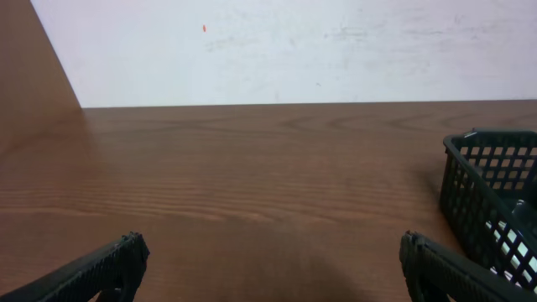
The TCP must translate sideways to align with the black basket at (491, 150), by 249 mm to the right.
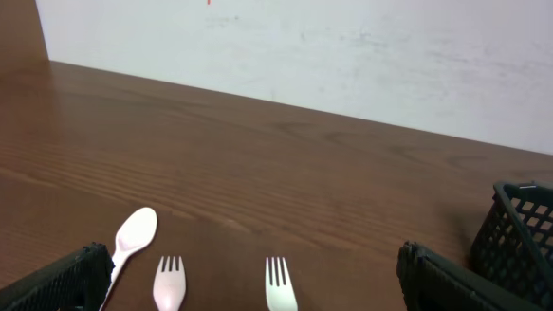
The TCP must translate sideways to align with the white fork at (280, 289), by 25 mm to the right.
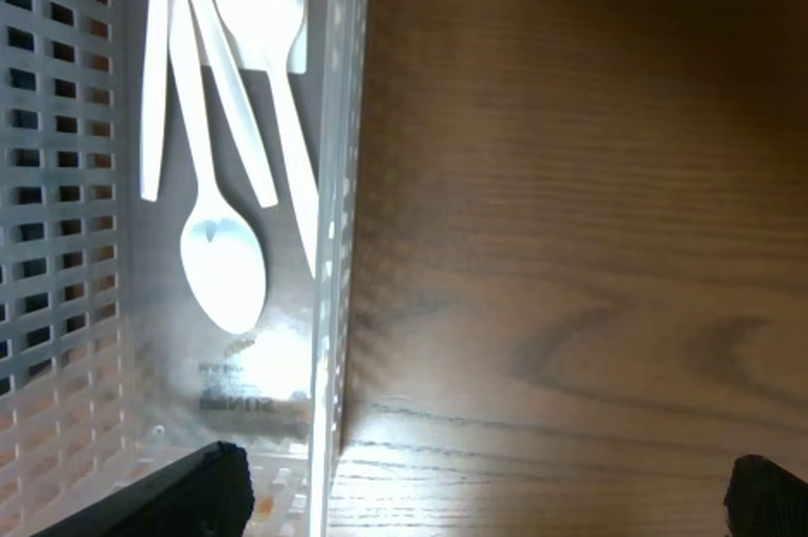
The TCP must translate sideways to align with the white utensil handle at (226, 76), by 114 mm to the left.
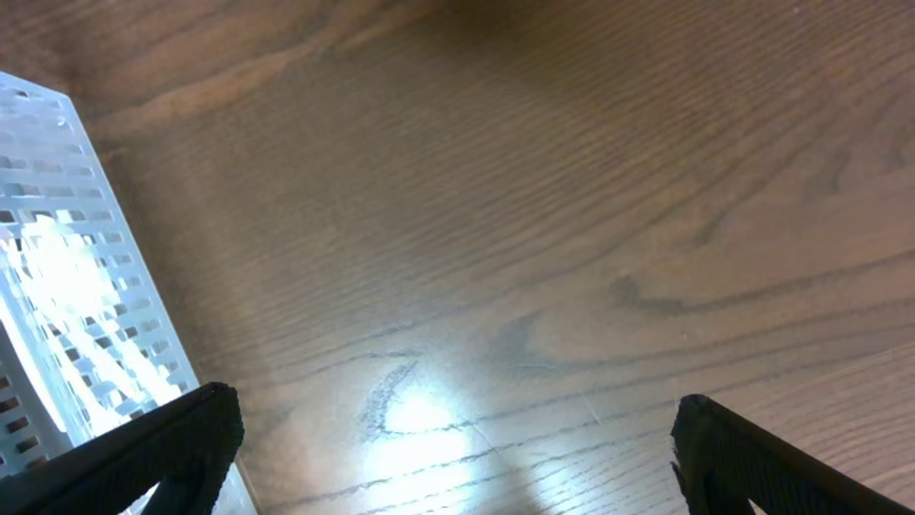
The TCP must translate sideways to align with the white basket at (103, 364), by 217 mm to the left.
